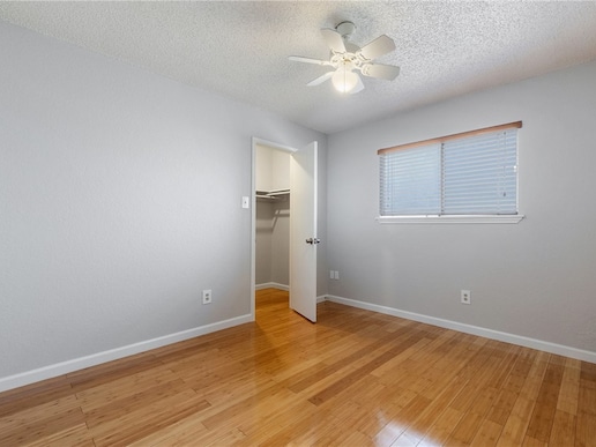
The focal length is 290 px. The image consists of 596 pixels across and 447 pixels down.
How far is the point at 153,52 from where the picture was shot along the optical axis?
7.77ft

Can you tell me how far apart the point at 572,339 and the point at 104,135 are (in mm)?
4004

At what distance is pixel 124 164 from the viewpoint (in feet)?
8.28

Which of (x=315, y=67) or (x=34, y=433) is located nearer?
(x=34, y=433)

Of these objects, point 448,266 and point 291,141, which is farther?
point 291,141

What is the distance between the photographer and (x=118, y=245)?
8.19ft

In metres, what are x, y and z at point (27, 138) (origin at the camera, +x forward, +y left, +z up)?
(2.15, 1.78, 0.57)

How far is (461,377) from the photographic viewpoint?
6.41ft

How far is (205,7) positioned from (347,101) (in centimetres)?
162

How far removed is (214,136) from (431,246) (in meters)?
2.51

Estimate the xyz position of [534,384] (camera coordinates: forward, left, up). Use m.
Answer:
(1.81, -1.58, -1.07)

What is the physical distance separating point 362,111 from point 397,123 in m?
0.45

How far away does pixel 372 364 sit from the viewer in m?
2.21

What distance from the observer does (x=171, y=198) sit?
2.78m

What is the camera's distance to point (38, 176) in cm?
219

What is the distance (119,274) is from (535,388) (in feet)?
10.2

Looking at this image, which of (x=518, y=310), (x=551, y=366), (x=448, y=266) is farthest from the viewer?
(x=448, y=266)

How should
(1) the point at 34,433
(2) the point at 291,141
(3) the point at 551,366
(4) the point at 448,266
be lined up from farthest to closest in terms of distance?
(2) the point at 291,141
(4) the point at 448,266
(3) the point at 551,366
(1) the point at 34,433

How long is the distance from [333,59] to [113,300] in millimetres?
2463

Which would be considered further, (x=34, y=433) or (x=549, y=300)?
(x=549, y=300)

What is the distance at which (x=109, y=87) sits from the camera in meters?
2.46

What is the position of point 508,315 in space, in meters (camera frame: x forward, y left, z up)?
(2.47, -1.90, -0.83)

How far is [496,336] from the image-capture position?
2.55 m
